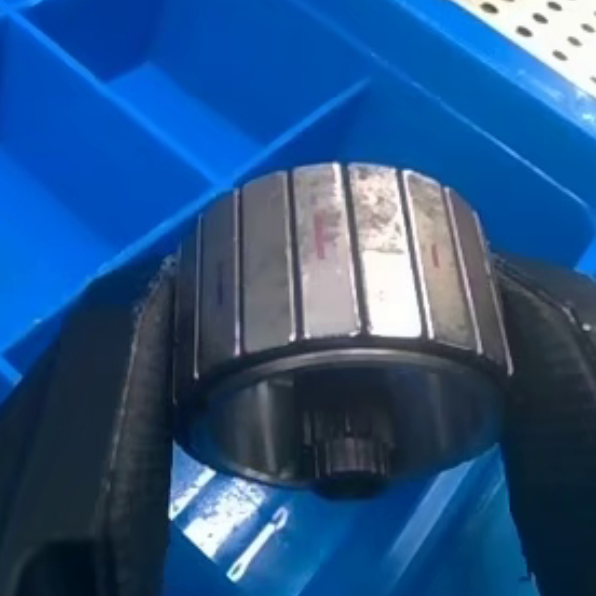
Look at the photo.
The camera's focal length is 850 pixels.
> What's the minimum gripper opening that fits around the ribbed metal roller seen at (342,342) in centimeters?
3.2 centimeters
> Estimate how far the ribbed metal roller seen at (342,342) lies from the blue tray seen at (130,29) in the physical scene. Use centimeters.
14.0 centimeters
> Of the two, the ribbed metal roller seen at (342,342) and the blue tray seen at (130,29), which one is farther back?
the blue tray
